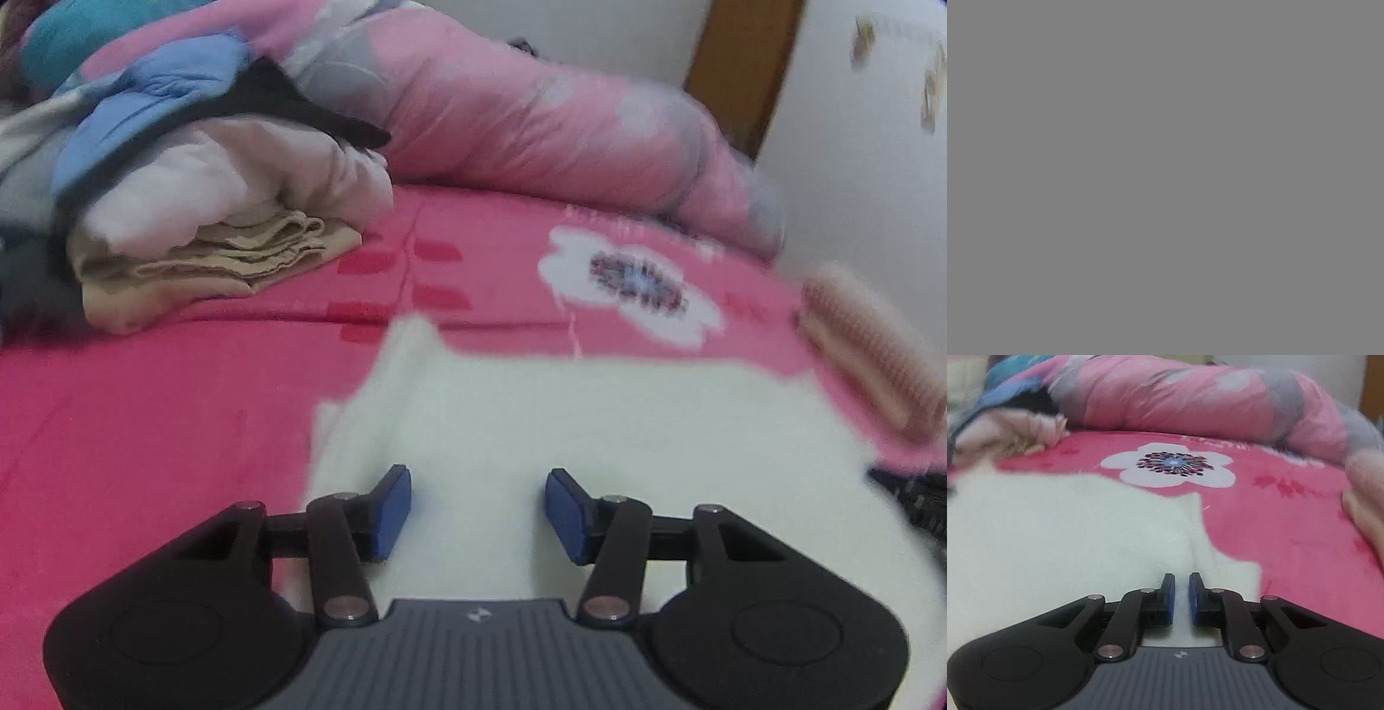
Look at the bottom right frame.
The picture puts the surface at [1363, 415] at a depth of 57.5in.
The picture puts the surface at [1196, 377] at a depth of 20.9in.
The picture puts the surface at [1324, 583] at a depth of 7.7in.
The picture puts the surface at [1134, 608] at a depth of 3.2in.
The picture puts the surface at [1295, 491] at a depth of 15.1in.
The picture puts the surface at [1257, 519] at a depth of 11.4in.
The surface at [1290, 652] has a depth from the camera of 2.0in.
The vector from the surface at [1290, 652] to the surface at [1324, 583] has a length of 7.4in.
